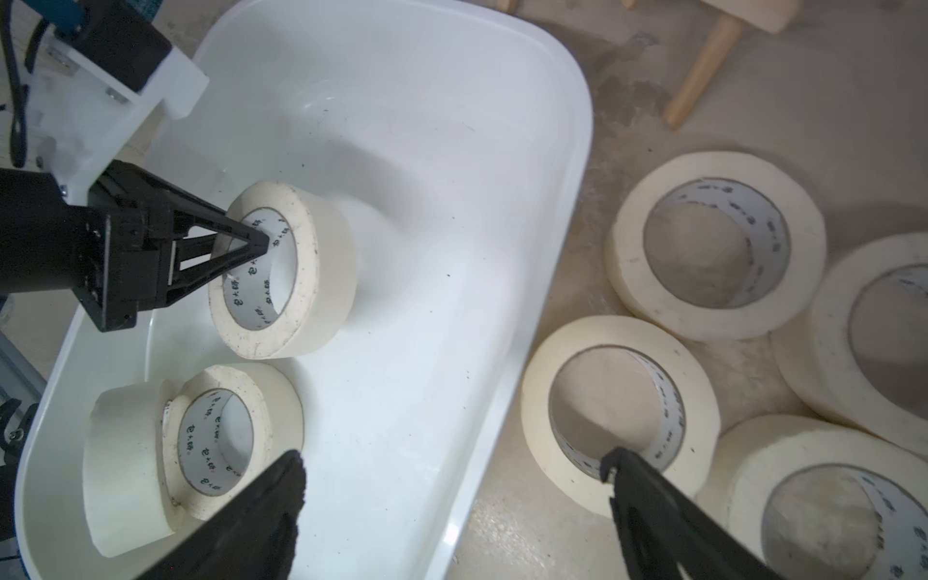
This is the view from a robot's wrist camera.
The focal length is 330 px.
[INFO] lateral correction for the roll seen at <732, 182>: Right.
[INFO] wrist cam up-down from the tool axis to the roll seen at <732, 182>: Up 5.0 cm.
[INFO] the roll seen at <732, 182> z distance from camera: 21.3 cm.
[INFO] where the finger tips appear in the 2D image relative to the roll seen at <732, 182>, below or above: Below.
